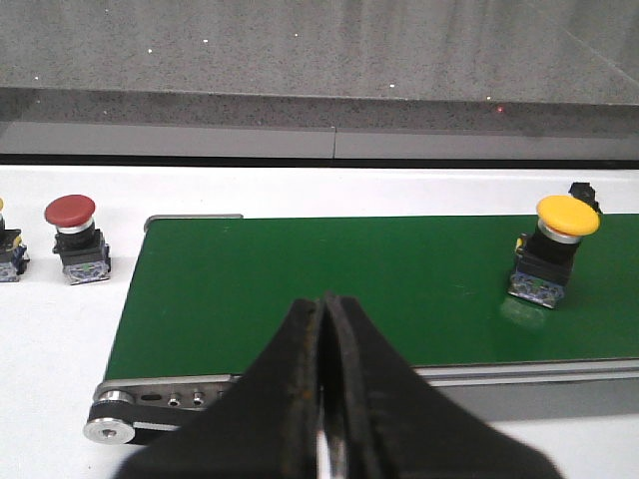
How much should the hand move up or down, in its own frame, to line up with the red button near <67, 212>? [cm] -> Down by 6.4cm
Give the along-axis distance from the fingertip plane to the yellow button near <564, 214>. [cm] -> ~22.1cm
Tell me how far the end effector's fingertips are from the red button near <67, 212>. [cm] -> ~35.4cm
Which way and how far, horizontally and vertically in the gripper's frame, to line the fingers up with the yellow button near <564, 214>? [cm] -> Right by 17.1cm and down by 4.4cm
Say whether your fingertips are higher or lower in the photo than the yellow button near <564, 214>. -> Lower
